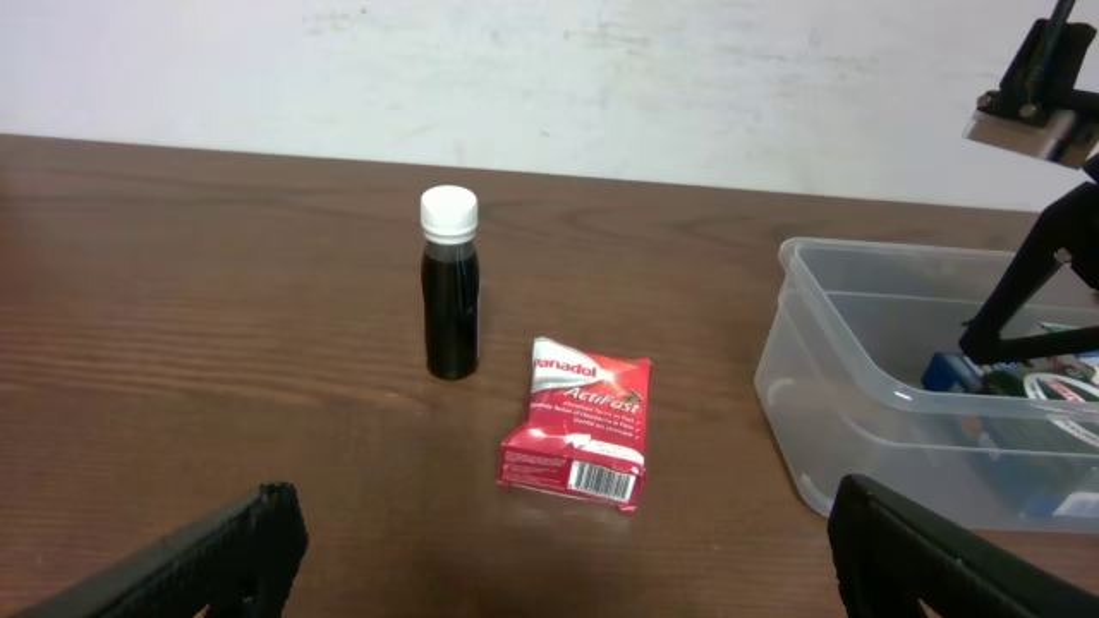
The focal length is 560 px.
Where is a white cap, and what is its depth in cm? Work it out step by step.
Pixel: (450, 213)
Opposite edges: (449, 186), (449, 244)
Size in pixels = 244 − 186 = 58 px
Actual size ≈ 3.0 cm
Distance = focal length × actual size / size in pixels = 560 × 3.0 / 58 = 29.0 cm
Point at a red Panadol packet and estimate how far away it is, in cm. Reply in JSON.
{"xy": [577, 423], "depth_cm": 27.5}
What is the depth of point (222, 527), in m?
0.075
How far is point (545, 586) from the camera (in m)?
0.245
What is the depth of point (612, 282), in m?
0.446
